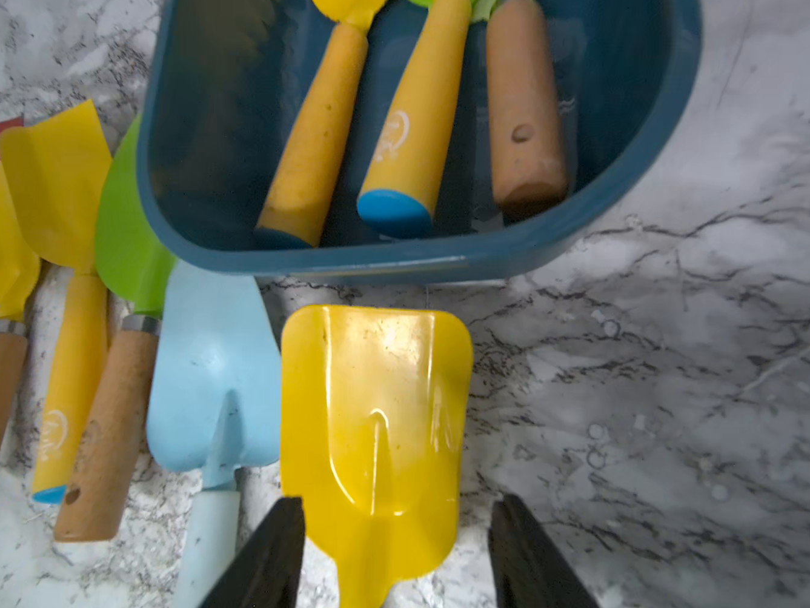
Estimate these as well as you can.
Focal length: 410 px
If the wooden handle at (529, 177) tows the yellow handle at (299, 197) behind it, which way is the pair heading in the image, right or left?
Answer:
right
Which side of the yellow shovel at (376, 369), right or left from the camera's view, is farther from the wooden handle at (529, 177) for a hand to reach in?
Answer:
left
